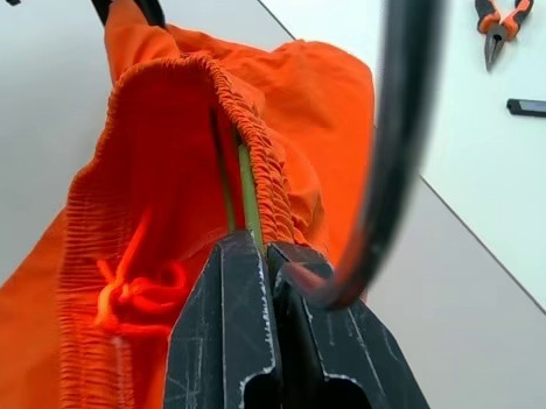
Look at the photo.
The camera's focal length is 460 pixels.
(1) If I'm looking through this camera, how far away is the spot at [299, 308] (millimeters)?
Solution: 69 mm
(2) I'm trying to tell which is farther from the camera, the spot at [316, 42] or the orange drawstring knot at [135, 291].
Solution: The spot at [316, 42]
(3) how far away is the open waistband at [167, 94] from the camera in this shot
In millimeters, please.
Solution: 135 mm
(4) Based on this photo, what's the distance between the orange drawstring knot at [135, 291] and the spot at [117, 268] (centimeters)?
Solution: 1.1 cm
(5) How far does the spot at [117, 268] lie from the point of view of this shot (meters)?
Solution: 0.150 m
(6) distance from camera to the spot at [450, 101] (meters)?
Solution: 0.412 m
